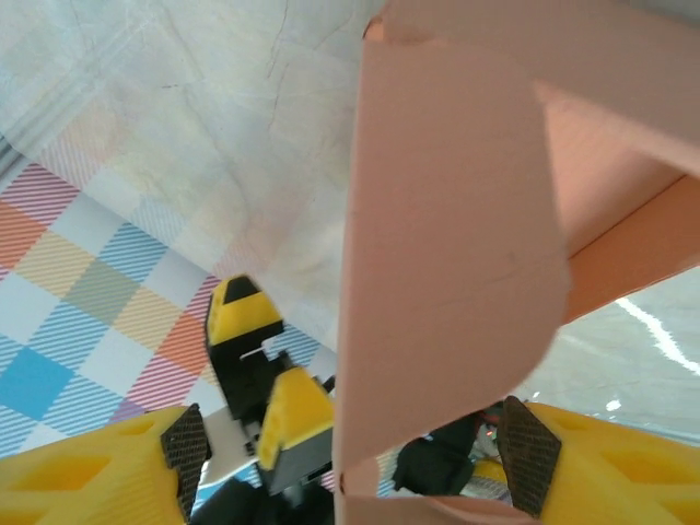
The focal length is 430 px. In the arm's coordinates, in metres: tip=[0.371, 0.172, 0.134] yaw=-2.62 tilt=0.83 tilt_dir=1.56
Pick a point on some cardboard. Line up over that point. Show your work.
Cardboard: pixel (528, 130)
Spot straight below the gripper: (534, 65)
Error right in the picture ≈ 0.006 m
Error up in the picture ≈ 0.030 m, ignoring height (the point only appears below the landing spot because of the viewpoint)
Picture right, in the arm's axes = (cos(yaw), sin(yaw)) = (cos(-2.62), sin(-2.62)) = (-0.867, -0.498)
Picture up, in the arm's axes = (-sin(yaw), cos(yaw)) = (0.498, -0.867)
Move = error right * picture right + error up * picture up = 0.006 * (-0.867, -0.498) + 0.030 * (0.498, -0.867) = (0.010, -0.029) m
Target = tip + move = (0.371, 0.172) + (0.010, -0.029) = (0.381, 0.143) m
Length of the move = sqrt(0.010^2 + (-0.029)^2) = 0.031 m
Lined up already (within 0.02 m)? 0.031 >= 0.02, so no
